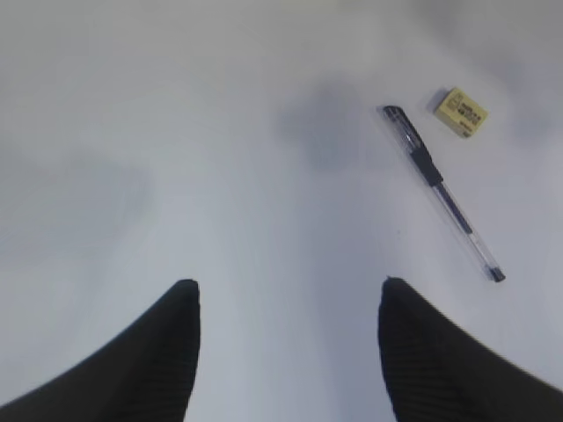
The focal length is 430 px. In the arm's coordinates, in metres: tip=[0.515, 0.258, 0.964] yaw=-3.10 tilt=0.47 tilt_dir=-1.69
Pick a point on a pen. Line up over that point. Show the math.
Pen: at (411, 140)
Where the gripper would land: (264, 266)
Error right in the picture ~ 0.107 m
Error up in the picture ~ 0.093 m
Picture right, in the arm's axes = (cos(yaw), sin(yaw)) = (cos(-3.10), sin(-3.10)) = (-0.999, -0.042)
Picture up, in the arm's axes = (-sin(yaw), cos(yaw)) = (0.042, -0.999)
Move = error right * picture right + error up * picture up = 0.107 * (-0.999, -0.042) + 0.093 * (0.042, -0.999) = (-0.103, -0.097) m
Target = tip + move = (0.515, 0.258) + (-0.103, -0.097) = (0.412, 0.161) m
Length of the move = sqrt((-0.103)**2 + (-0.097)**2) = 0.141 m
Lined up already (within 0.02 m)? 0.141 >= 0.02, so no
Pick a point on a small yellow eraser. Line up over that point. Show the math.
Small yellow eraser: at (462, 114)
Where the gripper would land: (264, 266)
Error right in the picture ~ 0.144 m
Error up in the picture ~ 0.111 m
Picture right, in the arm's axes = (cos(yaw), sin(yaw)) = (cos(-3.10), sin(-3.10)) = (-0.999, -0.042)
Picture up, in the arm's axes = (-sin(yaw), cos(yaw)) = (0.042, -0.999)
Move = error right * picture right + error up * picture up = 0.144 * (-0.999, -0.042) + 0.111 * (0.042, -0.999) = (-0.139, -0.117) m
Target = tip + move = (0.515, 0.258) + (-0.139, -0.117) = (0.376, 0.141) m
Length of the move = sqrt((-0.139)**2 + (-0.117)**2) = 0.182 m
Lined up already (within 0.02 m)? 0.182 >= 0.02, so no
